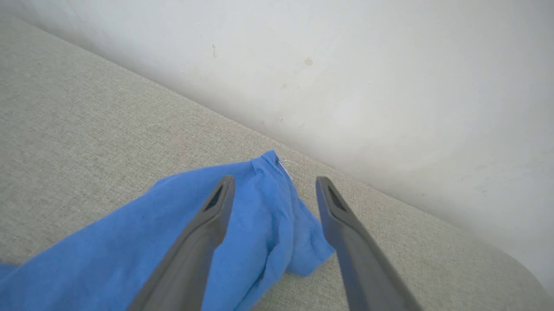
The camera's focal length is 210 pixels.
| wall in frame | true |
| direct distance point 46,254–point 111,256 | 3.1 cm |
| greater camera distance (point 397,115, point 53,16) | point 53,16 |
